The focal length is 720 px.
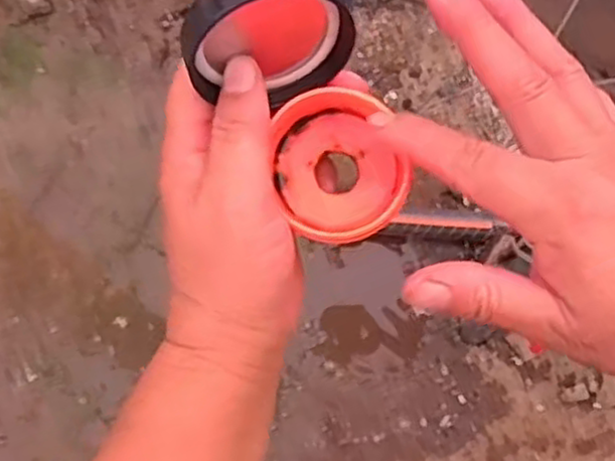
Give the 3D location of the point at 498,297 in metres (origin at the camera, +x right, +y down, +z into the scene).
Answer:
(0.065, 0.022, 0.238)

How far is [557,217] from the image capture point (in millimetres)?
226

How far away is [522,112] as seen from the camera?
0.24 meters

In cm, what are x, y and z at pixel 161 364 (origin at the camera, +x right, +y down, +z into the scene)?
(-5.2, 4.8, 26.9)

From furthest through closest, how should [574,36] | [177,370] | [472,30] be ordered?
[574,36] > [177,370] > [472,30]

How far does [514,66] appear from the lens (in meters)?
0.23

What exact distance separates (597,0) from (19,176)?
556 mm

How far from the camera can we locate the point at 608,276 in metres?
0.23

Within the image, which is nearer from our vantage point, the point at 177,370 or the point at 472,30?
the point at 472,30

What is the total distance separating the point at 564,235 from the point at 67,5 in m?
0.68

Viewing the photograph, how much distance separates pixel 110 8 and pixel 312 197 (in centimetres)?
55.2

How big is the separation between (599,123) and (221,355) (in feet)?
0.52

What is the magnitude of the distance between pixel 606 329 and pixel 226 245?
0.13 m

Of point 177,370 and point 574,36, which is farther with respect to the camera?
point 574,36

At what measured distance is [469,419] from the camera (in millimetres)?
644

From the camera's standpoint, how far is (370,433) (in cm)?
64.7

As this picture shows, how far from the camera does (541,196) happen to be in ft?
0.75

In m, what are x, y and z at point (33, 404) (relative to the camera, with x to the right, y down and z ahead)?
(-0.244, 0.157, 0.688)

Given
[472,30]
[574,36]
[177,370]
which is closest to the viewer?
[472,30]

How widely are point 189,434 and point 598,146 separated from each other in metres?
0.17

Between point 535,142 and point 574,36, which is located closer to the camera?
point 535,142

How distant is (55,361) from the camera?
696 mm

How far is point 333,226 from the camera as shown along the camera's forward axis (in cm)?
29.9
